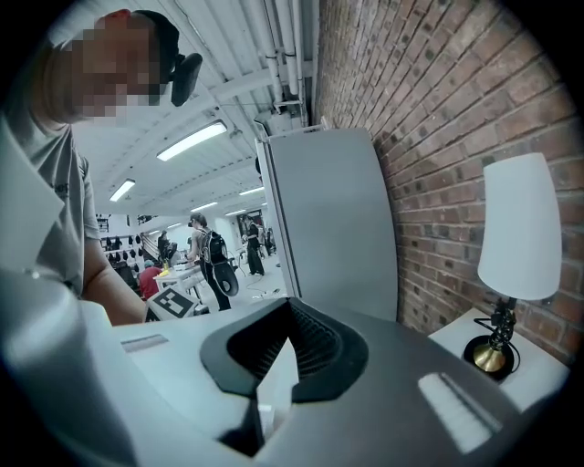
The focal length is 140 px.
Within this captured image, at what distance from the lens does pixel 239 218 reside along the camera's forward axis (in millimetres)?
4360

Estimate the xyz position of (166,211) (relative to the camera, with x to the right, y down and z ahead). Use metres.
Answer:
(-4.051, -0.689, 3.614)

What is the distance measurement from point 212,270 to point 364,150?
195.9cm

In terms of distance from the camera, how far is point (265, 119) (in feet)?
5.36

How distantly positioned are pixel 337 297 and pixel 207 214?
15.538ft

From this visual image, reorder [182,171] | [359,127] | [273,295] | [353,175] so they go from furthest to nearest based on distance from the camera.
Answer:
[182,171]
[273,295]
[359,127]
[353,175]

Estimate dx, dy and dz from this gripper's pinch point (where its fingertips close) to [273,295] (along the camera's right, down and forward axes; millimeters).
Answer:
(-280, 1037, 2114)

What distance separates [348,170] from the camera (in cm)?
55.1

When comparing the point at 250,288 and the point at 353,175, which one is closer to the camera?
the point at 353,175

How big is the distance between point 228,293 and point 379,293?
172.8cm

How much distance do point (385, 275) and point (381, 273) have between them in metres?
0.03

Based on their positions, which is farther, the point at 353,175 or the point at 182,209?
the point at 182,209

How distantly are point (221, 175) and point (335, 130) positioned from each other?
3455 millimetres

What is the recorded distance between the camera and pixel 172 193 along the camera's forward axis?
330.4 cm

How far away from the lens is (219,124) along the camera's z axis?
4.394 feet

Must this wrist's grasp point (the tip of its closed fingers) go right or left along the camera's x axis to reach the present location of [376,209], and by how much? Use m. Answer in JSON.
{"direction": "right", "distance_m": 0.393}

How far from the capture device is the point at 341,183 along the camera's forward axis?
55.6 cm

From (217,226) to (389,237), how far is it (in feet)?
15.30

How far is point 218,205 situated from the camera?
13.980 ft

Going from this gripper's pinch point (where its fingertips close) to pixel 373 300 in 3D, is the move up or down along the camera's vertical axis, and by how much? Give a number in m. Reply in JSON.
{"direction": "down", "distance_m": 0.284}

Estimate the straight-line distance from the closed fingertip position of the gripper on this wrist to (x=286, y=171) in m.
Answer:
0.55

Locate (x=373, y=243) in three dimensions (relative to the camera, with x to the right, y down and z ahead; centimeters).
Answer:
(37.5, 4.9, 56.4)

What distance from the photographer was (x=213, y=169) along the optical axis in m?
3.08

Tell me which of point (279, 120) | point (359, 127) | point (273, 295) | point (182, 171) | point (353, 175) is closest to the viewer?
point (353, 175)

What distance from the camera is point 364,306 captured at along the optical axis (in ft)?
1.91

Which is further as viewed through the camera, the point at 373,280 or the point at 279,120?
the point at 279,120

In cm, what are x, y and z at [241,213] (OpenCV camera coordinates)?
(-159.3, -59.6, 434.6)
